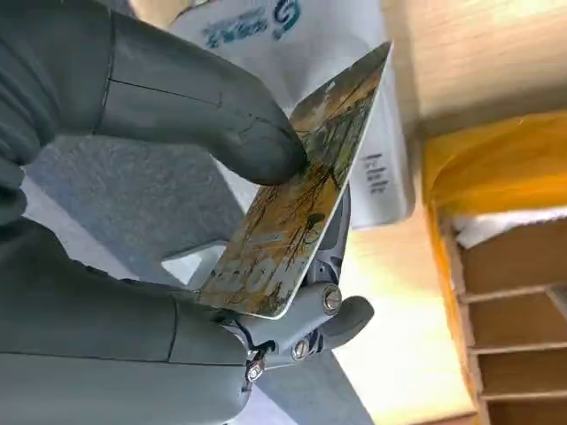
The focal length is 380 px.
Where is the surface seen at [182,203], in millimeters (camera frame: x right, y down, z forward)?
(-352, -32, 1338)

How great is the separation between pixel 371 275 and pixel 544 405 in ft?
0.408

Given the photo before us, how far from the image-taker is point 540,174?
13.8 centimetres

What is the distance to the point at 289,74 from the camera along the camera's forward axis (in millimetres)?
160

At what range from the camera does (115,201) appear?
1358mm

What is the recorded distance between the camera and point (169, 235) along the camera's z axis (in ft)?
4.795

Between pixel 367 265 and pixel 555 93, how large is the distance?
15.1cm

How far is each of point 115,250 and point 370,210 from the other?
5.105ft

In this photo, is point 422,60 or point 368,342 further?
point 368,342

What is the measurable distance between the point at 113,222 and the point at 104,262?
289 millimetres

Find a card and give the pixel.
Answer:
(329,88)

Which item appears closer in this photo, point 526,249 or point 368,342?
point 526,249

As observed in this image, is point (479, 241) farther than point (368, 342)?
No

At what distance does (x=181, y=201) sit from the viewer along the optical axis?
4.360 ft

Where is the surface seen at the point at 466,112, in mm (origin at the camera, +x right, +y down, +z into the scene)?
(88, -48, 182)

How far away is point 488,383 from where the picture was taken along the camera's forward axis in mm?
165

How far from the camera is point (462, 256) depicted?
0.524 feet

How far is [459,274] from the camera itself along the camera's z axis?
150 millimetres
